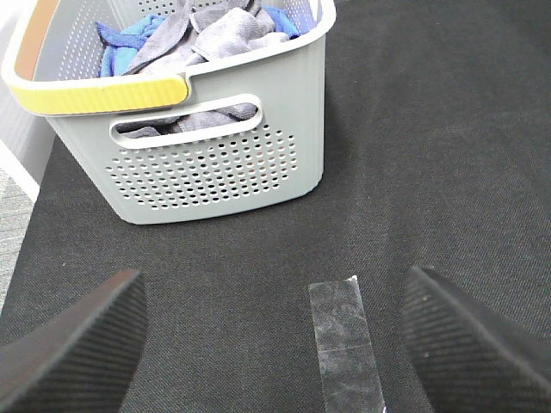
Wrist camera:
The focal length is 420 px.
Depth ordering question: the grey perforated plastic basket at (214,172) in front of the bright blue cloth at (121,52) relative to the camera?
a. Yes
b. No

a. Yes

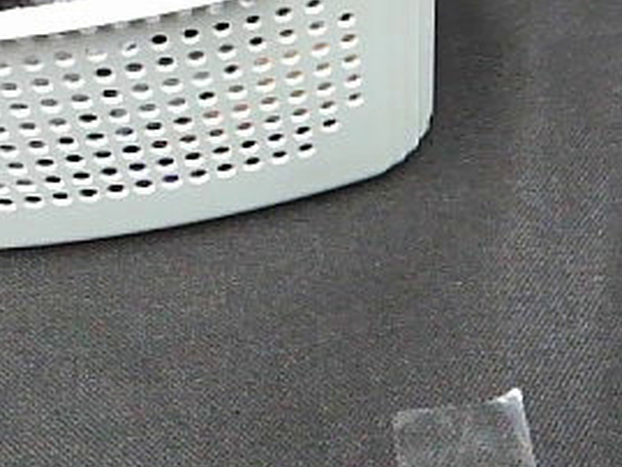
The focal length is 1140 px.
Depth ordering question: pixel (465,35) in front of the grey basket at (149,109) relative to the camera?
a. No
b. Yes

a. No

